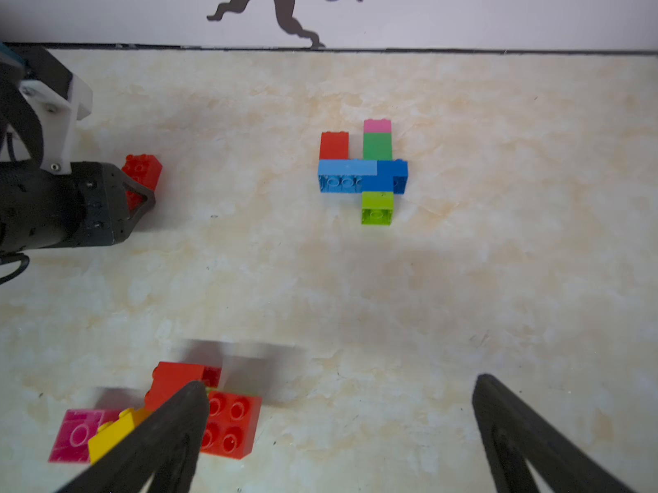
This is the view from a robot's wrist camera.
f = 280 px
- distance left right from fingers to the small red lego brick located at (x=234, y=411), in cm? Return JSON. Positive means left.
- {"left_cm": 7.0}
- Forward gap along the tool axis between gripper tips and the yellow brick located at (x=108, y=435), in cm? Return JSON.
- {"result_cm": 5.7}
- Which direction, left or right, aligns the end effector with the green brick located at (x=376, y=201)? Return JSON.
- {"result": "right"}
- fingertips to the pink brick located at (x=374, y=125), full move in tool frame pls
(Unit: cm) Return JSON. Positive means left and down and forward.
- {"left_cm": -3.6, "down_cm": -5.2, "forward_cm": 28.1}
